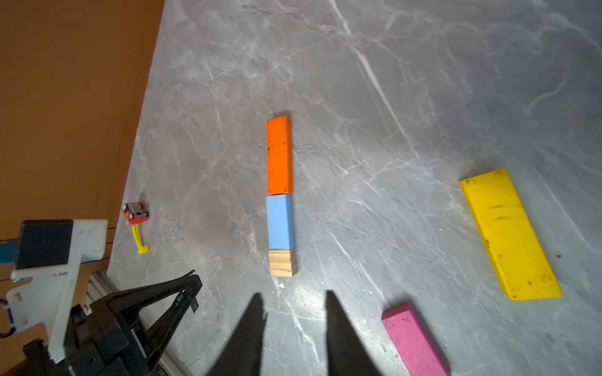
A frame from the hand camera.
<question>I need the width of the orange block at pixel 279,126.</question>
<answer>3.1 cm.</answer>
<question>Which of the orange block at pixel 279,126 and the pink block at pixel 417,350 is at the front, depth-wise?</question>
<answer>The pink block.</answer>
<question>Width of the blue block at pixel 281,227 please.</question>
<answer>3.2 cm.</answer>
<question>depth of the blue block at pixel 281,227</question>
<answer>25.0 cm.</answer>
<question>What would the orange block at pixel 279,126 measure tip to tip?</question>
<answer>8.8 cm.</answer>
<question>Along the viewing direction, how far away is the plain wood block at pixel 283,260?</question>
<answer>24.7 cm.</answer>
